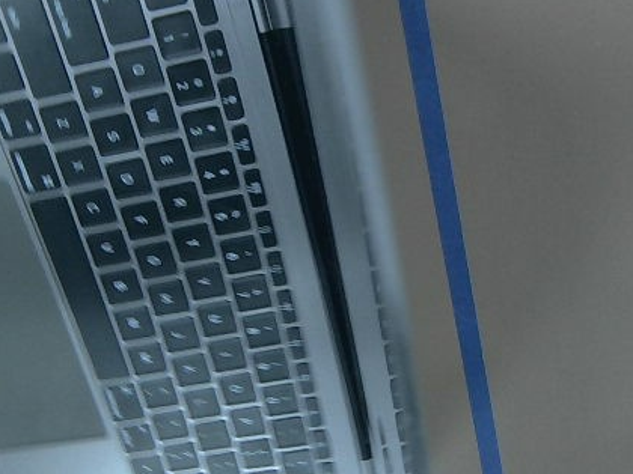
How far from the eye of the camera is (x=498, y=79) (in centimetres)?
28.0

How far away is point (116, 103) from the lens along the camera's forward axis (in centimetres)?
27.4

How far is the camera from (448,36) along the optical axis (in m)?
0.277

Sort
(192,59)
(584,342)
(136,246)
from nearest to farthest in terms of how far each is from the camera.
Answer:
(192,59), (136,246), (584,342)

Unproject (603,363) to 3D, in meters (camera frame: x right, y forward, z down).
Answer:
(0.136, 0.321, 0.060)

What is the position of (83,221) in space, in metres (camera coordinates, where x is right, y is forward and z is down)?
(-0.094, 0.293, -0.006)

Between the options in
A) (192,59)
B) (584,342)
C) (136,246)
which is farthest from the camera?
(584,342)

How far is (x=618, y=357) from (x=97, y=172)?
0.245 metres

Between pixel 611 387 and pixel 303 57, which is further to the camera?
pixel 611 387

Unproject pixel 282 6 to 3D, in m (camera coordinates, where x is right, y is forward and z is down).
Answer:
(-0.012, 0.262, -0.086)

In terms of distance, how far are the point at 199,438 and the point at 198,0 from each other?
0.635 feet

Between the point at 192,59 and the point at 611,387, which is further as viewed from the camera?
the point at 611,387

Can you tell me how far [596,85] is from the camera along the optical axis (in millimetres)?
275

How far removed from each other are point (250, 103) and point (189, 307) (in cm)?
9.2

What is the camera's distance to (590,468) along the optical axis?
1.128ft

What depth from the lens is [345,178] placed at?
0.937ft

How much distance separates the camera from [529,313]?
0.317m

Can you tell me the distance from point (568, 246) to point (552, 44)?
0.290 ft

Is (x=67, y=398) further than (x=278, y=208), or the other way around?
(x=67, y=398)

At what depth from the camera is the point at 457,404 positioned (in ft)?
1.102

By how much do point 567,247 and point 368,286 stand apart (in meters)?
0.090

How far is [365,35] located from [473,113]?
55 millimetres

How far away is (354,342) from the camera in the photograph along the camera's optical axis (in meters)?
0.309
